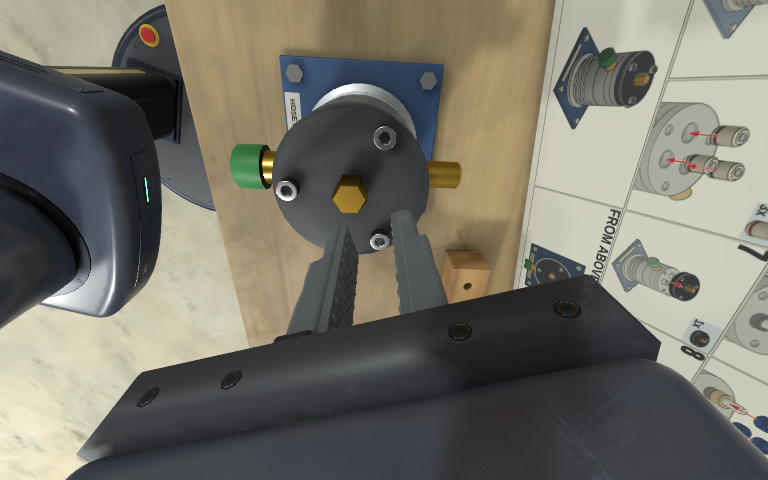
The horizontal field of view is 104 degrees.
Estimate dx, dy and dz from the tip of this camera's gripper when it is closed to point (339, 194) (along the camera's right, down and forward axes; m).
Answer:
(-0.021, -0.024, 0.017)

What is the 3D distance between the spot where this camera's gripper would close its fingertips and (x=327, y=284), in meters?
0.052

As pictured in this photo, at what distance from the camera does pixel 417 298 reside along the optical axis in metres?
0.090

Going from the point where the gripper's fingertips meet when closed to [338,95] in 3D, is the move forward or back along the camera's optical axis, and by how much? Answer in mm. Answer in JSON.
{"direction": "forward", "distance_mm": 100}

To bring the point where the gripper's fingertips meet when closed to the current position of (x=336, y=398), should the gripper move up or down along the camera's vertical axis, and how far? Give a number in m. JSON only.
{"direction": "down", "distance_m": 0.031}

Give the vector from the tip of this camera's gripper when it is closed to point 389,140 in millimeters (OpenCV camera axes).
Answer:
(8, -54, 15)

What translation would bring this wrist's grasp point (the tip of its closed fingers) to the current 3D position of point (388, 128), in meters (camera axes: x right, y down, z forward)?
(0.008, -0.059, 0.009)

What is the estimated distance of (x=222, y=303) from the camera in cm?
152.5

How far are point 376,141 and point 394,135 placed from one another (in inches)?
0.42

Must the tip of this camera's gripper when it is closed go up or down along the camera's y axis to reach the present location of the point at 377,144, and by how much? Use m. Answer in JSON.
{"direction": "up", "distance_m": 0.052}

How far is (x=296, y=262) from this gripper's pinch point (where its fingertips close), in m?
0.256

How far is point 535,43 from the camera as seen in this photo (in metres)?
0.273

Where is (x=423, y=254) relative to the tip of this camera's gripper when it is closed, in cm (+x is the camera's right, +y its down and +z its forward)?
(2.0, 0.8, -4.6)

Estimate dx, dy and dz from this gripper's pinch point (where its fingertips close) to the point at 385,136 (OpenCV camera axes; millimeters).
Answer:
(6, -57, 16)

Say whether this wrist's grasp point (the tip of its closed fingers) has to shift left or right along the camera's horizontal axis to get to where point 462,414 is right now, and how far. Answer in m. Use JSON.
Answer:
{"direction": "right", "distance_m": 0.017}

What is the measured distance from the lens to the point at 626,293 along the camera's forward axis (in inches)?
11.12

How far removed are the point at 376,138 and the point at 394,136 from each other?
0.033ft

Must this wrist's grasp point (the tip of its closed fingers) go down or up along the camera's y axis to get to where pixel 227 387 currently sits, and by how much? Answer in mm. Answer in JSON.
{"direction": "down", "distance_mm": 34}

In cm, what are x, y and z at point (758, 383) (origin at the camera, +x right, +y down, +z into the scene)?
(28.0, 10.7, 22.3)

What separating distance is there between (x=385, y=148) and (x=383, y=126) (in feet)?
0.039
